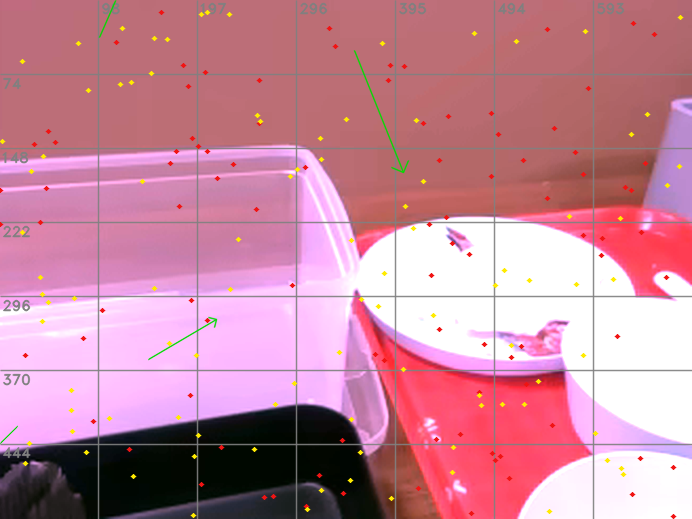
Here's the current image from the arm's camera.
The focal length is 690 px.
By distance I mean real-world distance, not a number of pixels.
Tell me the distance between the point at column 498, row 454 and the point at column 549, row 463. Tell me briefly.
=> About 2.6 centimeters apart.
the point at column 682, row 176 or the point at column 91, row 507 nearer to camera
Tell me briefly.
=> The point at column 91, row 507 sits closer.
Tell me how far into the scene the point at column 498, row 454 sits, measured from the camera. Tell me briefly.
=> I'd estimate 34.3 centimeters.
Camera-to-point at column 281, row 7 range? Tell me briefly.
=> About 54.6 centimeters from the camera.
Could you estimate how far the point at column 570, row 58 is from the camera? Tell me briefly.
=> It's 61.7 centimeters away.
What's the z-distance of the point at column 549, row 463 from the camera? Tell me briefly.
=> Depth: 33.7 centimeters.
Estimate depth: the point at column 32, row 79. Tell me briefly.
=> Looks like 53.5 centimeters.
